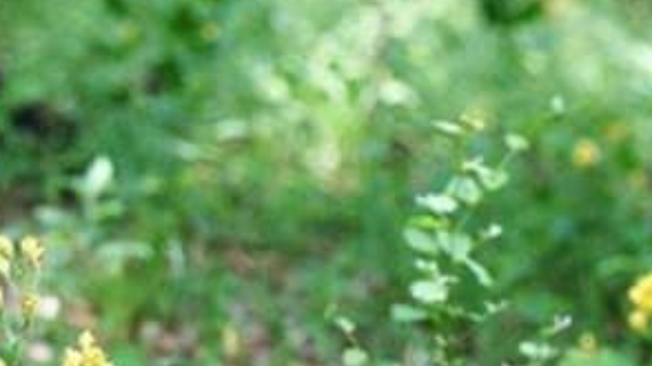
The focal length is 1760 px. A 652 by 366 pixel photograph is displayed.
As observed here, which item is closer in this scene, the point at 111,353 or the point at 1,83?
the point at 111,353

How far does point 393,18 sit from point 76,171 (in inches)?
66.7

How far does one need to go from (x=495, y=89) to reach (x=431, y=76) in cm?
24

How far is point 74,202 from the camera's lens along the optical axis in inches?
202

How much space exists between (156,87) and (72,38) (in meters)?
0.55

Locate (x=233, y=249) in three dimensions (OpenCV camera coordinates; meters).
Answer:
(-0.25, 0.18, 4.83)

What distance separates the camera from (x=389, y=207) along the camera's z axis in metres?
4.97

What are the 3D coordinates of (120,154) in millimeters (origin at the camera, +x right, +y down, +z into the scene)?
(-587, -83, 5014)

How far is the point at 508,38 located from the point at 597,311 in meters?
2.62

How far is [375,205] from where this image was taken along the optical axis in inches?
195

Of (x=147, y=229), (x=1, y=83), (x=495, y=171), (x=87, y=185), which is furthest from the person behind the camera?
(x=1, y=83)

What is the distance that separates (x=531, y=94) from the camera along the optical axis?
21.0ft

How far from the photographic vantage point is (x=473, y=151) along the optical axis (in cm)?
299

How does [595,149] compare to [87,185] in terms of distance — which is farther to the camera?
[595,149]

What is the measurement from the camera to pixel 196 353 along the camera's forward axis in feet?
13.3

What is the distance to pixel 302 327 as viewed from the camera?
431 centimetres

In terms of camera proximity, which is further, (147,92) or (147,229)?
(147,92)

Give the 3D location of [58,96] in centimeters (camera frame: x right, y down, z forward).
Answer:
(-84, -27, 549)

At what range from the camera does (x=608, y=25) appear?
9407 millimetres

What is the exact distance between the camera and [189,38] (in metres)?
5.71

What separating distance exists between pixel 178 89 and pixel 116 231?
996mm

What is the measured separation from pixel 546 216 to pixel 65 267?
1.41 metres

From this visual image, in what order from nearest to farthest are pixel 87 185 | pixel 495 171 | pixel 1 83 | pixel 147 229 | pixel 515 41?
pixel 495 171
pixel 87 185
pixel 147 229
pixel 1 83
pixel 515 41
